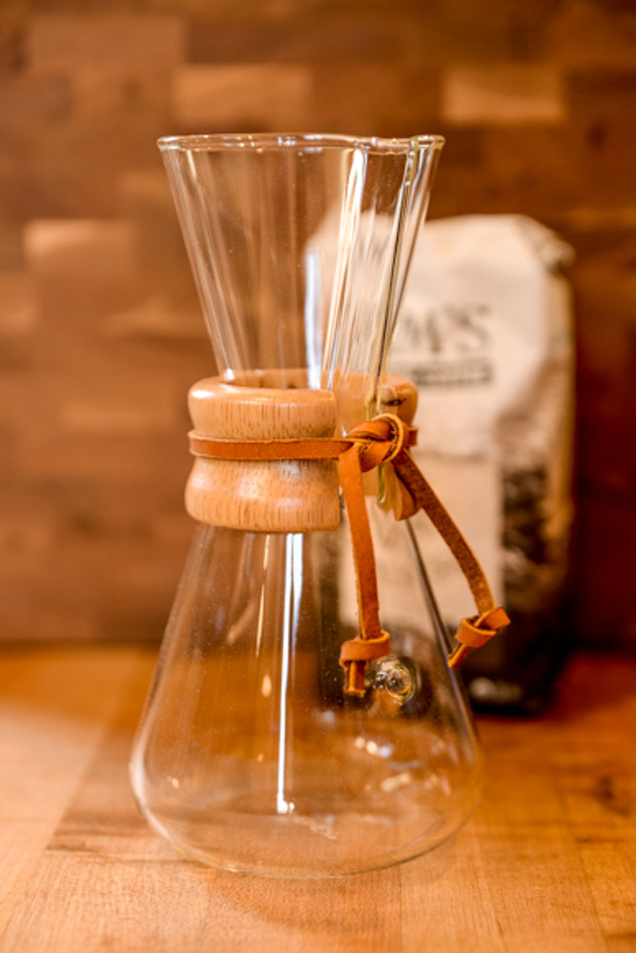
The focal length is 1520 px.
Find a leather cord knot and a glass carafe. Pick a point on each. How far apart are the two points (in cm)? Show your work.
Leather cord knot: at (381, 440), depth ≈ 41.2 cm
Glass carafe: at (286, 530), depth ≈ 40.7 cm
Gap in the image plane ≈ 3.5 cm
Depth gap = 41.2 - 40.7 = 0.5 cm
Straight-line distance = √(gap in the image plane² + depth gap²) = √(3.5² + 0.5²) = 3.5 cm
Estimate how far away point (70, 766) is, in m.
0.498
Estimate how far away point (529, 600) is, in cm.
53.1
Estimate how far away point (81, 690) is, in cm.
56.7
